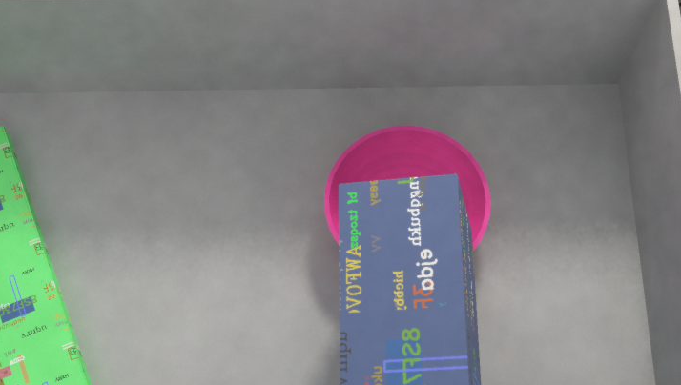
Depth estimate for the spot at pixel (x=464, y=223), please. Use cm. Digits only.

57.1

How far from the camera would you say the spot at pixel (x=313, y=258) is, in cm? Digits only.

66.5

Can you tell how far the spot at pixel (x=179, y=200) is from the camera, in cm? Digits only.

68.1

